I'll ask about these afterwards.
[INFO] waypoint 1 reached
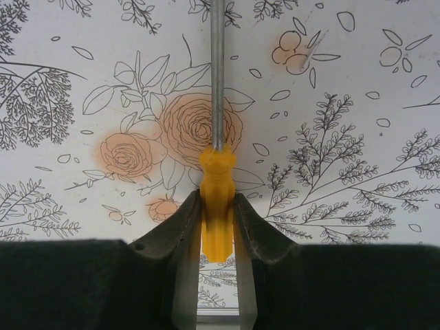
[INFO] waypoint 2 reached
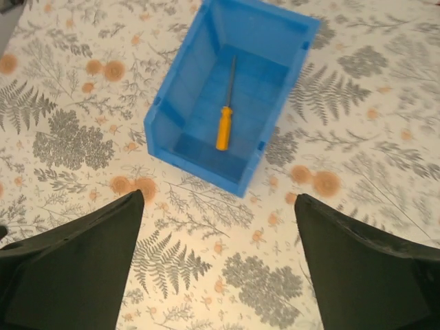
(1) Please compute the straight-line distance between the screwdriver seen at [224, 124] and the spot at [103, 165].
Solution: Roughly 8.7 in in a straight line.
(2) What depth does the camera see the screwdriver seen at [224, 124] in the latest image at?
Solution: The screwdriver seen at [224, 124] in the latest image sits about 16.6 in away.
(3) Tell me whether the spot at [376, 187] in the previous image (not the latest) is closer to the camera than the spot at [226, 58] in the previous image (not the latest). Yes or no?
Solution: No
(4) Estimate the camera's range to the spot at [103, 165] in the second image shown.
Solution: Close to 18.1 in.
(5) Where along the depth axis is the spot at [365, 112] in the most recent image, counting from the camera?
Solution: It's roughly 16.4 in from the lens.
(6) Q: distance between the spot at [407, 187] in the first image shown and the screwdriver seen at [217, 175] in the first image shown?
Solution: Roughly 4.0 in in a straight line.
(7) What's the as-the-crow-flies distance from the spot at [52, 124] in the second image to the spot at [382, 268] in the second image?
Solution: Estimated: 21.5 in.
